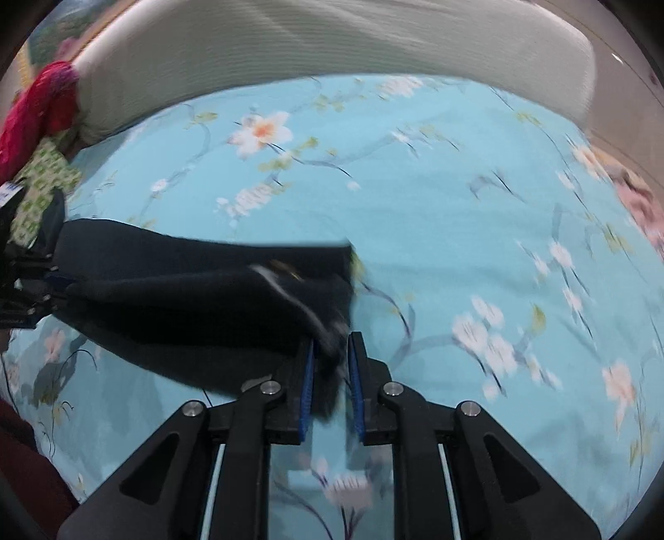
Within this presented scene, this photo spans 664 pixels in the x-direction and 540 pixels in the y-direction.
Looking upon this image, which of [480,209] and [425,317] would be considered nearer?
[425,317]

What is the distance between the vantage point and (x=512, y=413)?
9.6 centimetres

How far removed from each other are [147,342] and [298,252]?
0.489 ft

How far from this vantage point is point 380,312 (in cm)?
15.0

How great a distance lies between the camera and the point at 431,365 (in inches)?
4.88

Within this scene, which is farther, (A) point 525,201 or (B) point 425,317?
(A) point 525,201

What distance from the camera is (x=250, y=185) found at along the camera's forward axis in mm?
259

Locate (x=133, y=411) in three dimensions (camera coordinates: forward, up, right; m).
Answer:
(0.142, -0.113, -0.162)

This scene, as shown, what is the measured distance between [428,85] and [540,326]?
0.373 meters

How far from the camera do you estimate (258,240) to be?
8.24 inches

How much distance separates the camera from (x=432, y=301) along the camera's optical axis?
14.6cm

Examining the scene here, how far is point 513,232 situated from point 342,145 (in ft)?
0.649

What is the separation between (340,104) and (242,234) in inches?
9.55

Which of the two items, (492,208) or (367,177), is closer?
(492,208)

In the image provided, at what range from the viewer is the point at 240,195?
9.95 inches

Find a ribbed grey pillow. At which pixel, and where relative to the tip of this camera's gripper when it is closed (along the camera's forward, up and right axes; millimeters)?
(332, 54), offset (176, 399, 3)

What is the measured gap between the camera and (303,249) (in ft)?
0.572

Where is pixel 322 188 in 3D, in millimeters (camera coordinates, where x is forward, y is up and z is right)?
(229, 80, -6)
